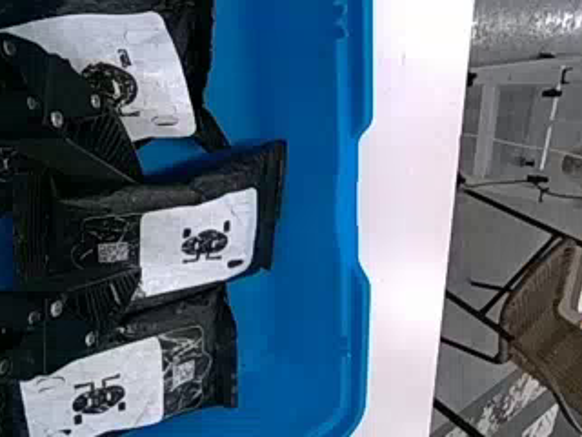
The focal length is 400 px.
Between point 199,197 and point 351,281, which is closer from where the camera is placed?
point 199,197

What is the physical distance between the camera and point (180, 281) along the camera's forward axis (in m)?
0.200

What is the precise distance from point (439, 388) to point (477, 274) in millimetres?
701

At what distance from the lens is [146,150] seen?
209 millimetres

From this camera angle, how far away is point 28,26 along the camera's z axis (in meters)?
0.137

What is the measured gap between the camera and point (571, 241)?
141.5 cm

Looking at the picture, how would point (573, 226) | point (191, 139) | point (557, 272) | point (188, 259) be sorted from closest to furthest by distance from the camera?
1. point (188, 259)
2. point (191, 139)
3. point (557, 272)
4. point (573, 226)

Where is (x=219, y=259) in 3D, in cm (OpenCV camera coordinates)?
(-3.9, 2.2, 21.0)

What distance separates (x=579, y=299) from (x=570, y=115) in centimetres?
177.1

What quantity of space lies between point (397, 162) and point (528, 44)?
1884mm

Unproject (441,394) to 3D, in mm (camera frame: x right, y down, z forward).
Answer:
(844, 995, 2269)

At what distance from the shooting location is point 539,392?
3.186 m

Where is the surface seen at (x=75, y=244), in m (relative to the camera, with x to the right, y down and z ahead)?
(-0.091, 0.011, 0.160)

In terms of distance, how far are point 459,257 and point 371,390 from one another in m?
1.671

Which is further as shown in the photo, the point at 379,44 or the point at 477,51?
the point at 477,51

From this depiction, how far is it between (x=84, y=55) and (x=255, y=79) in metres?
0.100

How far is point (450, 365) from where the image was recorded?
7.335ft

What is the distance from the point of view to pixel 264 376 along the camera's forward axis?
293 millimetres

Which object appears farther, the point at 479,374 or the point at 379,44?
the point at 479,374

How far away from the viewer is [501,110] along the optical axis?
5.676 ft

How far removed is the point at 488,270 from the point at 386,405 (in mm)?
1916

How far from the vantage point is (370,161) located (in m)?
0.312

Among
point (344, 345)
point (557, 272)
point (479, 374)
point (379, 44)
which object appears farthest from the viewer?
point (479, 374)
